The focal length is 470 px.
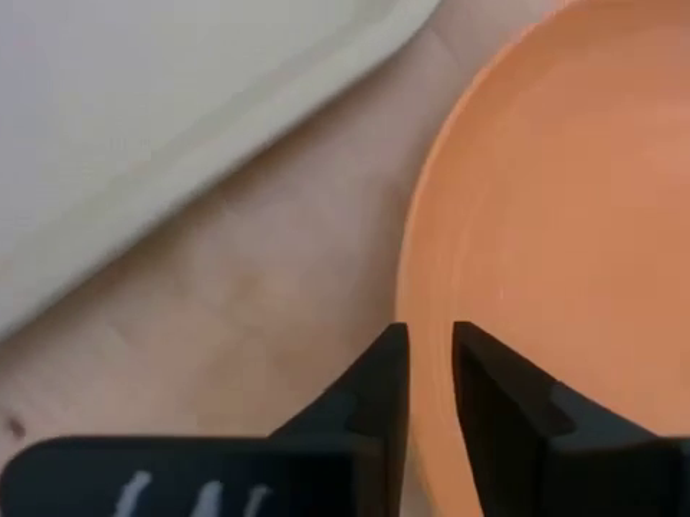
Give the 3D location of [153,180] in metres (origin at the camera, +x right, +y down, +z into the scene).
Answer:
(-0.051, -0.021, 0.128)

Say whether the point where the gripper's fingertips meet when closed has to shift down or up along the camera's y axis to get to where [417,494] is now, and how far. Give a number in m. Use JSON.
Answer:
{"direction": "down", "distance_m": 0.050}

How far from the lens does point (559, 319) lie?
5.44 inches

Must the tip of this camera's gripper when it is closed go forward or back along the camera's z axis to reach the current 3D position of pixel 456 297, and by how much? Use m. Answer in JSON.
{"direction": "forward", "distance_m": 0.027}

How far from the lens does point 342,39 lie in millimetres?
140

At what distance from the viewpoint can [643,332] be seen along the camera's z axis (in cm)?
14.2

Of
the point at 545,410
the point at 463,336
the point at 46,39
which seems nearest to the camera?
the point at 545,410

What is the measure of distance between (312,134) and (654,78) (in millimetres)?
115

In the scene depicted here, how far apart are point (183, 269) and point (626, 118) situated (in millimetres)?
145

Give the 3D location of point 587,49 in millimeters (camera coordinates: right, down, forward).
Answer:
(75, -65, 138)

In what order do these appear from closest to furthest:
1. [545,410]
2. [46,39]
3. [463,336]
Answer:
[545,410] → [463,336] → [46,39]

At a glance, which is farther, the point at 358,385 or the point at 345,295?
the point at 345,295

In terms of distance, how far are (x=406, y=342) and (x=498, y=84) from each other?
8.7 centimetres

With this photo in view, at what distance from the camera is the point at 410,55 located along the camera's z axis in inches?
5.72

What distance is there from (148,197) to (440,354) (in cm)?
8.9

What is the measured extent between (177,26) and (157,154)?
0.037 m

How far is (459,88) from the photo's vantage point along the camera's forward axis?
147 mm

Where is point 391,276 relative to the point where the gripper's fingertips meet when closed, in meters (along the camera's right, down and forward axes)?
(-0.005, -0.014, 0.033)

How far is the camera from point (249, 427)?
0.131 meters

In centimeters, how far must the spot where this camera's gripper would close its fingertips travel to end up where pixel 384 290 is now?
3.5

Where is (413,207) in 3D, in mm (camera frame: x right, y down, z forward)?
(19, -14, 130)

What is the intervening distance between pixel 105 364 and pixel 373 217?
0.082 m

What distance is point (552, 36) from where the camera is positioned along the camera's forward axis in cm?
13.5

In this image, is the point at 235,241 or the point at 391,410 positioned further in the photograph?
the point at 235,241

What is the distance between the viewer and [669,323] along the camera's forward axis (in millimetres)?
143

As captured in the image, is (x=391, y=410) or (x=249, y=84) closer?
(x=391, y=410)

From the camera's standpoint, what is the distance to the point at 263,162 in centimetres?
13.5
